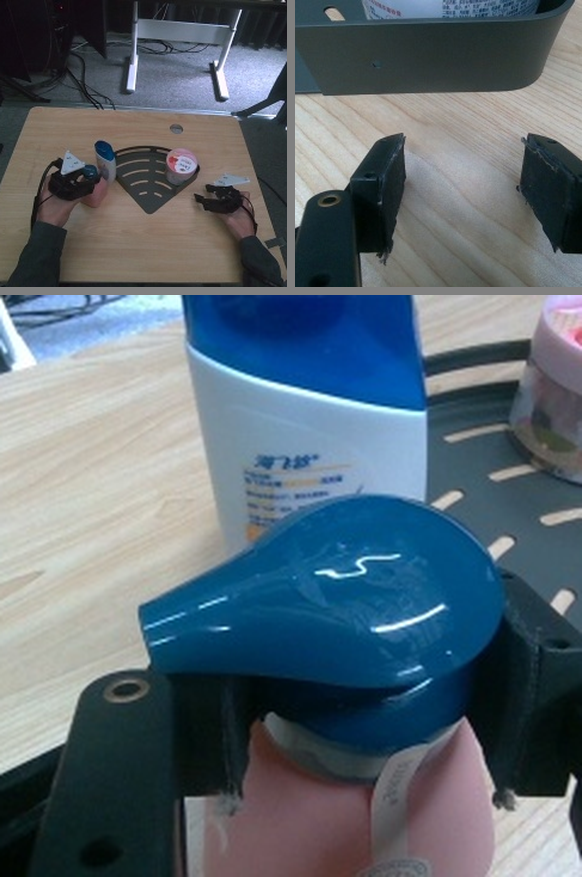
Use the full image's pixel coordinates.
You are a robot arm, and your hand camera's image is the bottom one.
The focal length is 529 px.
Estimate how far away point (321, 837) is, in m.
0.084
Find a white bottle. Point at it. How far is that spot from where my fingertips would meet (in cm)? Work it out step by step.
Where the fingertips would meet: at (353, 621), depth ≈ 11.4 cm
White bottle: at (316, 429), depth ≈ 11.5 cm
Ahead = object depth - fingertip depth = 11.5 - 11.4 = 0.1 cm
Right of the fingertips ≈ -0.8 cm
Down from the fingertips ≈ -4.2 cm
Distance = √(ahead² + right² + down²) = √(0.1² + (-0.8)² + (-4.2)²) = 4.3 cm
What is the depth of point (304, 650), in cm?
7.4
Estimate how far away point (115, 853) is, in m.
0.049
